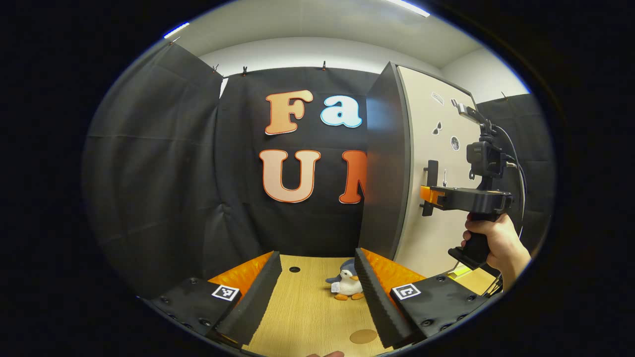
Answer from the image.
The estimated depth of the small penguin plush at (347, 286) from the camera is nineteen inches.
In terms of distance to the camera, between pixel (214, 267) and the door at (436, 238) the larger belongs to pixel (214, 267).
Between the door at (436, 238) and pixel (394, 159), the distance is eleven inches.
